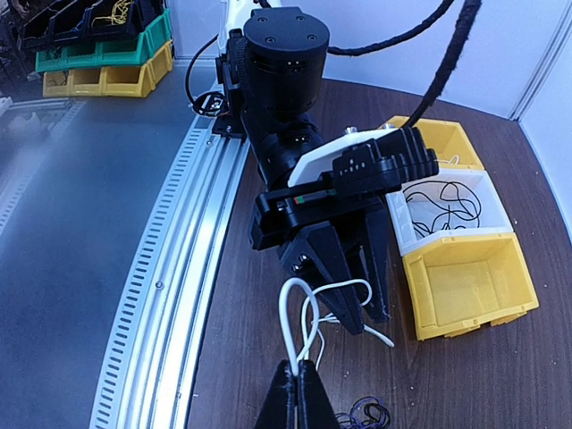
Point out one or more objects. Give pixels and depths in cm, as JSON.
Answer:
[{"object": "white bin", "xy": [496, 207], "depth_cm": 40.2}]

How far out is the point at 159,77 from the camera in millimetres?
640

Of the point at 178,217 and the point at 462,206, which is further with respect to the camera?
the point at 462,206

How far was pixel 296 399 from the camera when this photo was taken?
0.075 meters

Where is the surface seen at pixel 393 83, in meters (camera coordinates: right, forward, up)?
(0.273, 0.721, 0.340)

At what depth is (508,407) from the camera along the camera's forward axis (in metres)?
0.297

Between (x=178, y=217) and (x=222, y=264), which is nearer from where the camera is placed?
(x=222, y=264)

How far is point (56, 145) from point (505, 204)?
3.150 ft

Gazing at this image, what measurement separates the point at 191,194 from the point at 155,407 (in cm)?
32.1

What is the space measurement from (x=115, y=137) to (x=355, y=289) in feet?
1.870

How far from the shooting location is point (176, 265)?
403mm

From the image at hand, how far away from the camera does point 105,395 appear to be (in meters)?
0.291

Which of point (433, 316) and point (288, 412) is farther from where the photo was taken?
point (433, 316)

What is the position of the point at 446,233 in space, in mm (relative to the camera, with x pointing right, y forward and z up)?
(205, 363, -28)

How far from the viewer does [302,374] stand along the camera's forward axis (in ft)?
0.261

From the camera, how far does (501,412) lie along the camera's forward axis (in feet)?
0.963

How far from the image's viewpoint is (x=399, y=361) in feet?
1.131

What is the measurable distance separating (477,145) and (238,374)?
2.168 feet
